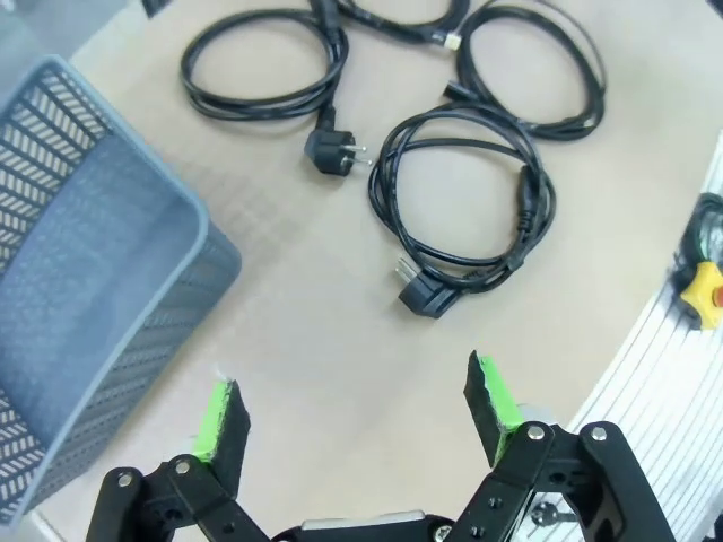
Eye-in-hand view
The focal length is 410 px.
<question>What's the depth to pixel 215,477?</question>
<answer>3.7 inches</answer>
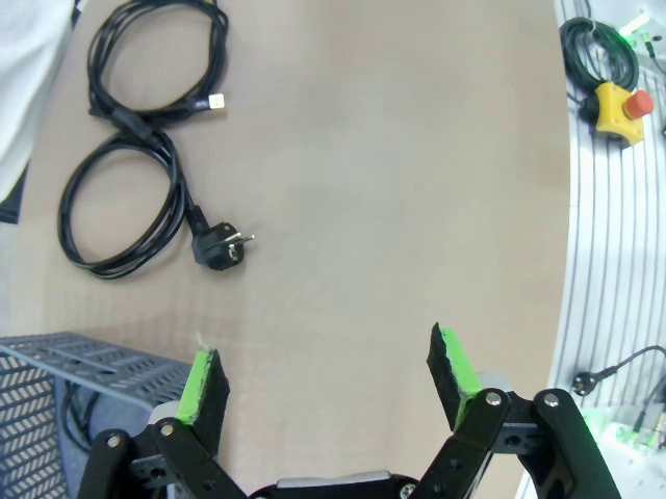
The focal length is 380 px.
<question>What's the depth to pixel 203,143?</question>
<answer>13.0 inches</answer>
